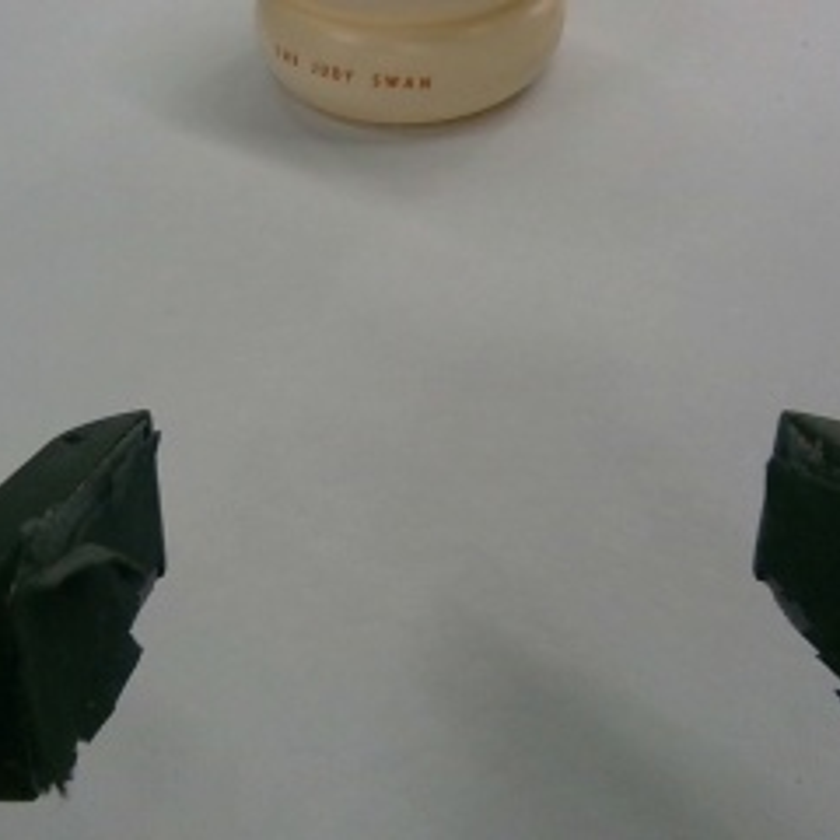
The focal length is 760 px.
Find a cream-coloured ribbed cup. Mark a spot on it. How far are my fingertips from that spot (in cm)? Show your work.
Where the fingertips would meet: pixel (447, 463), depth: about 11.2 cm
Cream-coloured ribbed cup: pixel (400, 61), depth: about 22.0 cm
Ahead = object depth - fingertip depth = 22.0 - 11.2 = 10.8 cm
Right of the fingertips: about -0.5 cm
Down from the fingertips: about -11.0 cm
Straight-line distance = sqrt(ahead^2 + right^2 + down^2) = sqrt(10.8^2 + (-0.5)^2 + (-11.0)^2) = 15.4 cm
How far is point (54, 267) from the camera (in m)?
0.217
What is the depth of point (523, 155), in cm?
23.6
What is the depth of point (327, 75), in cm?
22.9
